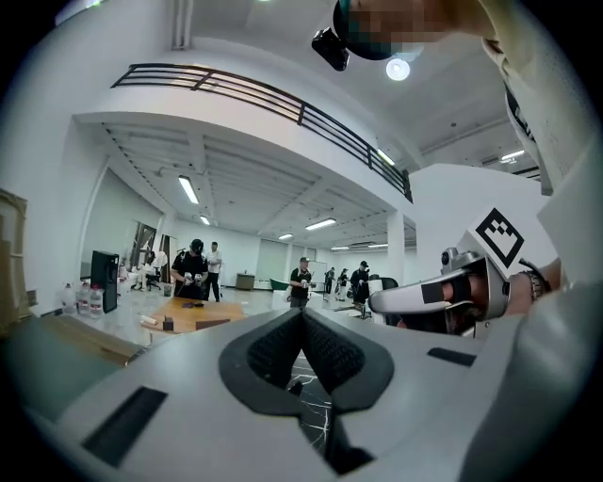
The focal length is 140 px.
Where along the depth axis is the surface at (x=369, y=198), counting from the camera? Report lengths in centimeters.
234.7
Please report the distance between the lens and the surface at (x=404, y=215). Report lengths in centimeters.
277.9
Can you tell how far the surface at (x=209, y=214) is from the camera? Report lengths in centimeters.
492.7
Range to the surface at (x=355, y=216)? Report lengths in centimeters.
390.5
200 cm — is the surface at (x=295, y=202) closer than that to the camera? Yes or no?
No.
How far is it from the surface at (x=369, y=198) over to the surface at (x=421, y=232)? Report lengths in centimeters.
197.2
